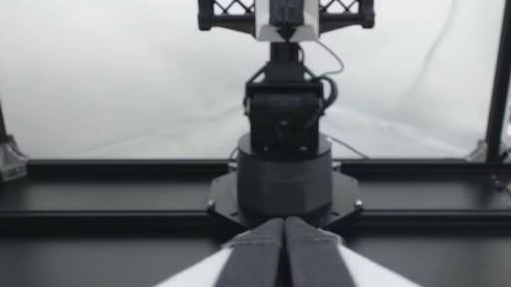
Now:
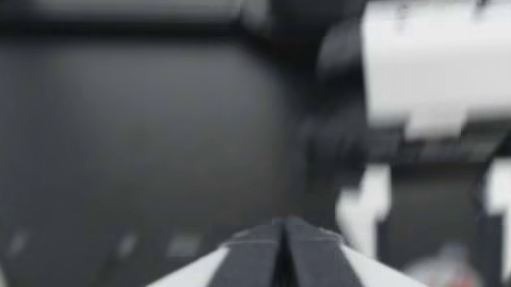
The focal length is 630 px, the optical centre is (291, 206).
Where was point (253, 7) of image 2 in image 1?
[222, 205]
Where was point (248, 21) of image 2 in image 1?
[217, 216]
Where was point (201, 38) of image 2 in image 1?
[174, 233]
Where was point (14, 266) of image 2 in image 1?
out of view
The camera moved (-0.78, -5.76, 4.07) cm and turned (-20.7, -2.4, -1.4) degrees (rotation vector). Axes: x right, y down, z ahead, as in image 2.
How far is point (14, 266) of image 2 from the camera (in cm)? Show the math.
In image 1: out of view, so can't triangulate
Depth by eye: about 48.1 cm
